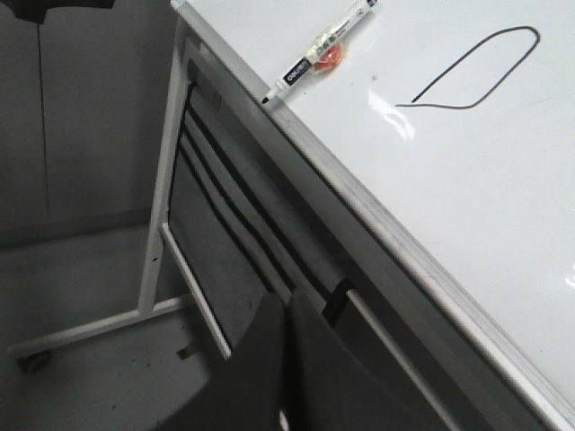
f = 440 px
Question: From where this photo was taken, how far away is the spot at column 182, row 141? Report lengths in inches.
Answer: Roughly 28.1 in

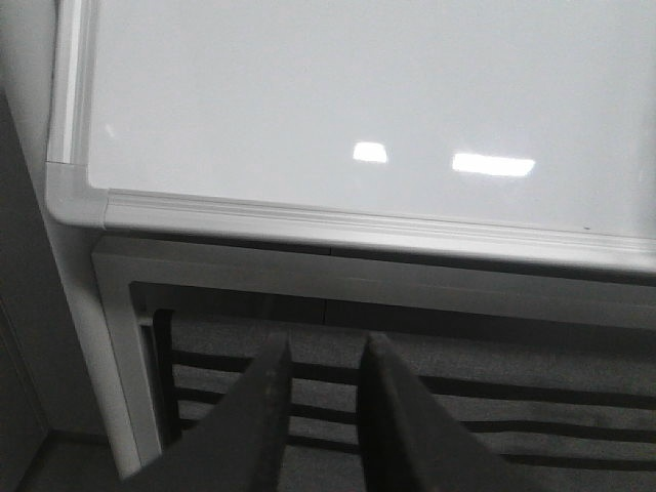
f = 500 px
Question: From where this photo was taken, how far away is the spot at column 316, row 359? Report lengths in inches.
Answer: Roughly 14.1 in

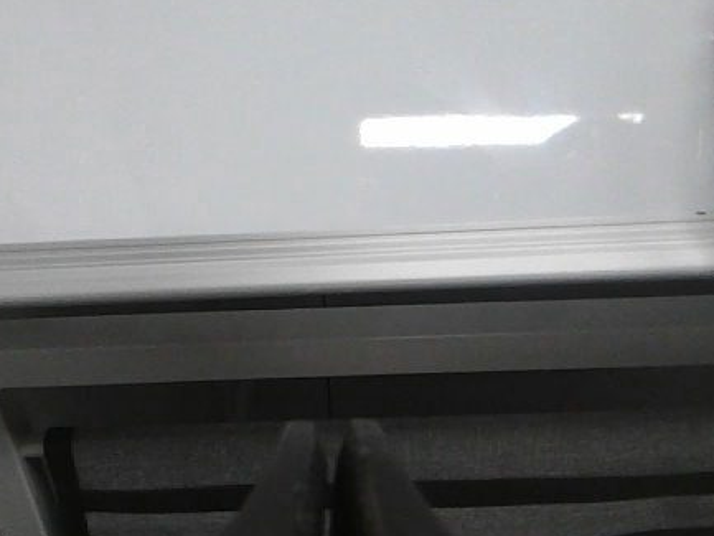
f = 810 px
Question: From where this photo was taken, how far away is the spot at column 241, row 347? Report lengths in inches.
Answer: Roughly 11.9 in

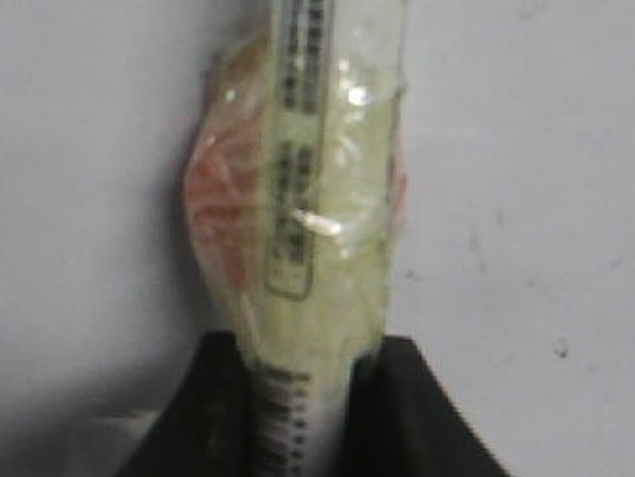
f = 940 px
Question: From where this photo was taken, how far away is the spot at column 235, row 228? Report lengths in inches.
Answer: Roughly 4.2 in

